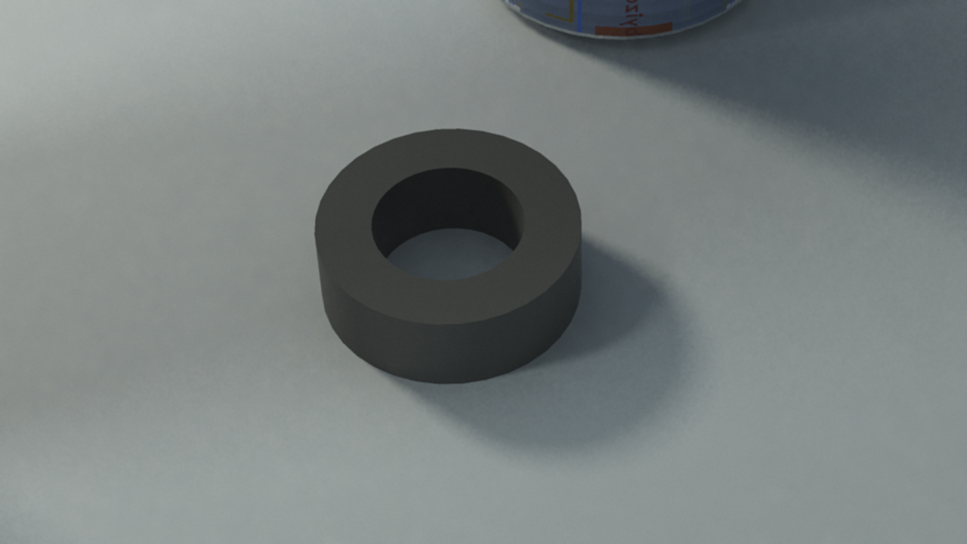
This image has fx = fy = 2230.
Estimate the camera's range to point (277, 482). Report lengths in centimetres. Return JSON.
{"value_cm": 44.4}

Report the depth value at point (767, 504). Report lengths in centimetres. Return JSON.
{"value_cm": 43.7}

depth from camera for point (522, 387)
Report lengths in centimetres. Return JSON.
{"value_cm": 45.8}

